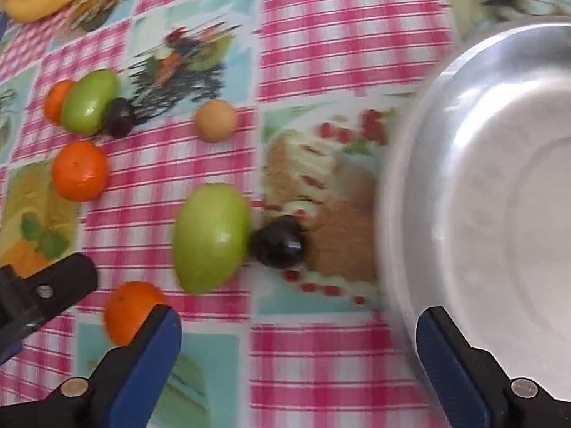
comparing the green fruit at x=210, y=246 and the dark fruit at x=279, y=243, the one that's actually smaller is the dark fruit.
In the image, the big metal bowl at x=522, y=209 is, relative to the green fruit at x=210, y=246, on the right.
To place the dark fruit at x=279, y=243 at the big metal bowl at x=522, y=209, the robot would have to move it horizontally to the right in the image.
